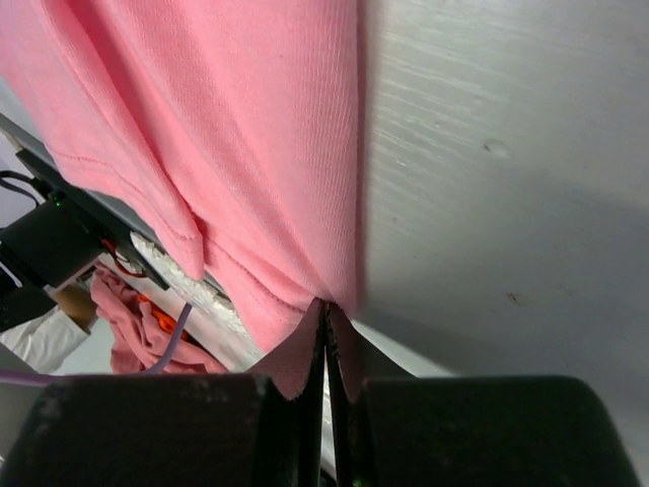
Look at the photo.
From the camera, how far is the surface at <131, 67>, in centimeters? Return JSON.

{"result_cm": 12.3}

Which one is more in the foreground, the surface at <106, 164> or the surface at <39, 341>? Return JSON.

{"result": "surface at <106, 164>"}

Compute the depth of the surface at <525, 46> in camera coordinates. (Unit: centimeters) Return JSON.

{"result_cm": 4.6}

